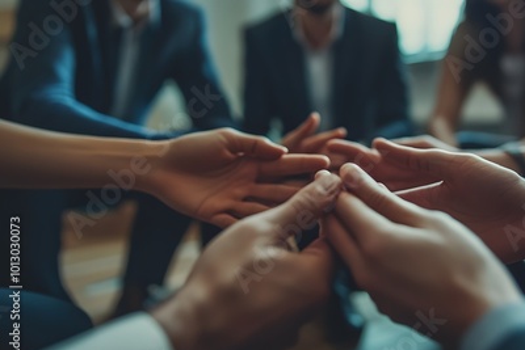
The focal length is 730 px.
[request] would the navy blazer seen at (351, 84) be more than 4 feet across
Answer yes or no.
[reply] no
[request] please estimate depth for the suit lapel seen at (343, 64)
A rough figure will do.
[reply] 7 feet
